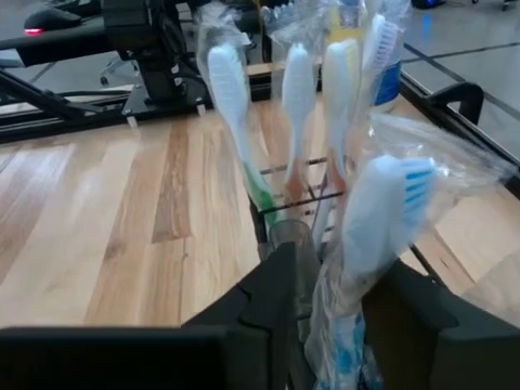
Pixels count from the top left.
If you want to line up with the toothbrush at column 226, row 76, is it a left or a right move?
left
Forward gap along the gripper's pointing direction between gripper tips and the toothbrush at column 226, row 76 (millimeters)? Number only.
59
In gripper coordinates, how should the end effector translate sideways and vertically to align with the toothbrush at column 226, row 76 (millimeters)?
left 38 and up 51
